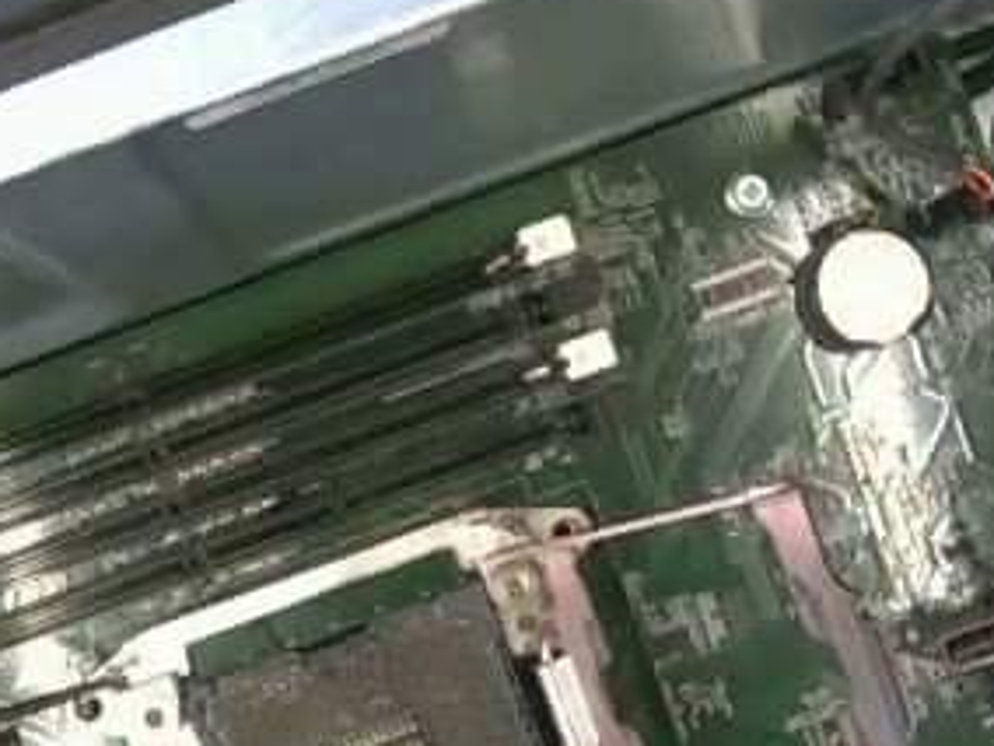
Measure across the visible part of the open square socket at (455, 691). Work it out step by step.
True span ~ 14.7 cm
Edge pixels: (102, 703), (893, 678)
Span in pixels = sqrt((893 - 102)**2 + (703 - 678)**2) = 791 px
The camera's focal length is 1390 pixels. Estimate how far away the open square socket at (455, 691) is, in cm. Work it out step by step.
Depth = focal length * true span / span in pixels = 1390 * 14.7 / 791 = 25.8 cm
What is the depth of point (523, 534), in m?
0.25
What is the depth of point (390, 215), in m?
0.25
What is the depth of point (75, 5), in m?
0.10
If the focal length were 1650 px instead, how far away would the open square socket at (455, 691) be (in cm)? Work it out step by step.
Depth = focal length * true span / span in pixels = 1650 * 14.7 / 791 = 30.7 cm
